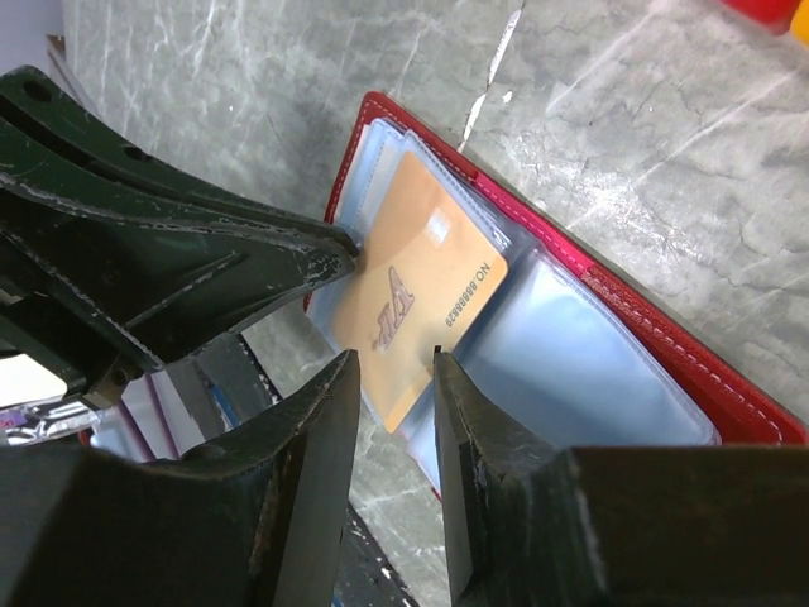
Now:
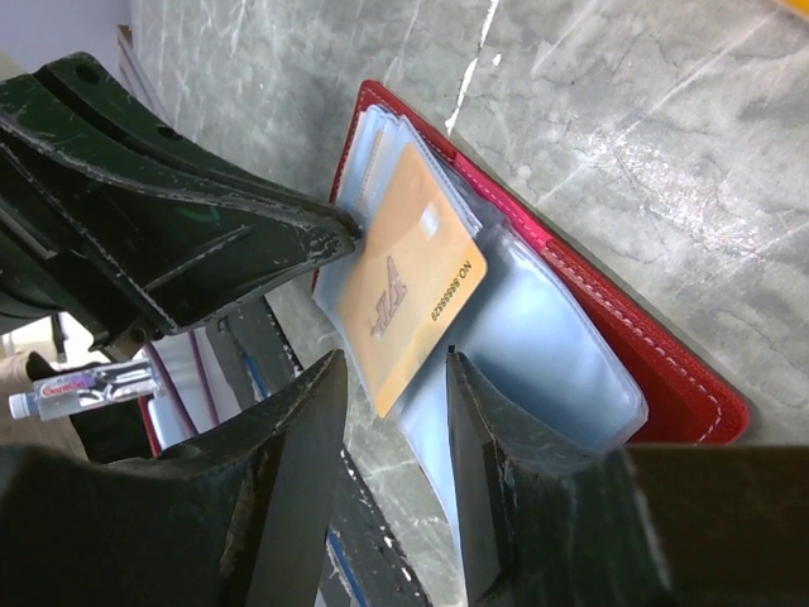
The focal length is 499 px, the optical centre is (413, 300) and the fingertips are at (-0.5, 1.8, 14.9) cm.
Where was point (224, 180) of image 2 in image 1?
[209, 204]
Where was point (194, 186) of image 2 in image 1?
[178, 213]
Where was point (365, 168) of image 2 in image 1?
[365, 185]
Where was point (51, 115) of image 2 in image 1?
[5, 143]
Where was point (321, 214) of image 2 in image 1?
[319, 235]
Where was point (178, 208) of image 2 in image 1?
[160, 237]
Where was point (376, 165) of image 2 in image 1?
[375, 181]
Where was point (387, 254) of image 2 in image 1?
[388, 266]
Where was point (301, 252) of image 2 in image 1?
[298, 275]
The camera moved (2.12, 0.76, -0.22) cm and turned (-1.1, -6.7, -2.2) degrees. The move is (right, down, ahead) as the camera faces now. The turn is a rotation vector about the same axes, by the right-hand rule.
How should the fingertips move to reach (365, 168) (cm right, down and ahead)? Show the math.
Match in image 1: (365, 185)
Lens distortion: small
Corrected for the turn = (365, 185) rotated by (1.1, 6.7, 2.2) degrees = (428, 175)
Disparity in x = 428 − 365 = 63 px
Pixels from centre = 428 − 413 = 15 px
Depth = (focal length × move right − pixels from centre × move ahead) / disparity = (499 × 2.12 − 15 × (-0.22)) / 63 = (1057.88 − (-3.3)) / 63 = 1061.18 / 63 = 16.8 cm
Right of the camera = (x − centre x) × depth / focal length = (365 − 413) × 16.8 / 499 = -1.6 cm
Down from the camera = (y − centre y) × depth / focal length = (168 − 300) × 16.8 / 499 = -4.4 cm
From the fingertips = (right, down, depth) − fingertips = (-1.6, -4.4, 16.8) − (-0.5, 1.8, 14.9) = (-1.1, -6.2, 1.9) cm
Would closing now pinch that exact spot? no
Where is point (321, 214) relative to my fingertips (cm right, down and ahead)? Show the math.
Match in image 1: (319, 235)
Lens distortion: small
Corrected for the turn = (319, 235) rotated by (1.1, 6.7, 2.2) degrees = (381, 224)
Disparity in x = 381 − 321 = 60 px
Pixels from centre = 381 − 413 = -32 px
Depth = (focal length × move right − pixels from centre × move ahead) / disparity = (499 × 2.12 − (-32) × (-0.22)) / 60 = (1057.88 − 7.04) / 60 = 1050.84 / 60 = 17.5 cm
Right of the camera = (x − centre x) × depth / focal length = (321 − 413) × 17.5 / 499 = -3.2 cm
Down from the camera = (y − centre y) × depth / focal length = (214 − 300) × 17.5 / 499 = -3.0 cm
From the fingertips = (right, down, depth) − fingertips = (-3.2, -3.0, 17.5) − (-0.5, 1.8, 14.9) = (-2.7, -4.8, 2.6) cm
Would closing now pinch that exact spot? no
